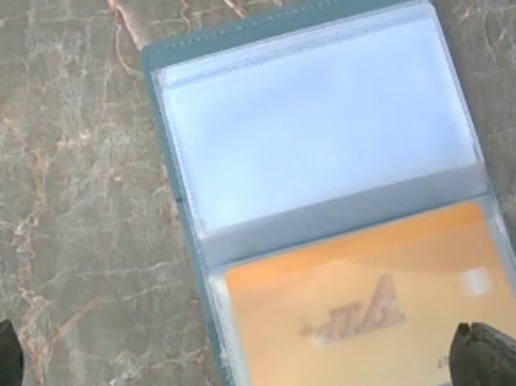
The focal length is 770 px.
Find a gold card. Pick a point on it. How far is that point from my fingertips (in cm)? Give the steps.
Where the fingertips would meet: at (232, 338), depth ~ 15.0 cm
Gold card: at (351, 307), depth ~ 24.2 cm
Ahead = object depth - fingertip depth = 24.2 - 15.0 = 9.2 cm
Right of the fingertips ~ 3.7 cm
Down from the fingertips ~ 0.1 cm
Distance = sqrt(ahead**2 + right**2 + down**2) = sqrt(9.2**2 + 3.7**2 + 0.1**2) = 9.9 cm
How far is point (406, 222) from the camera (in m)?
0.25
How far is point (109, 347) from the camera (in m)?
0.26
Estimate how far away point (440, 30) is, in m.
0.25
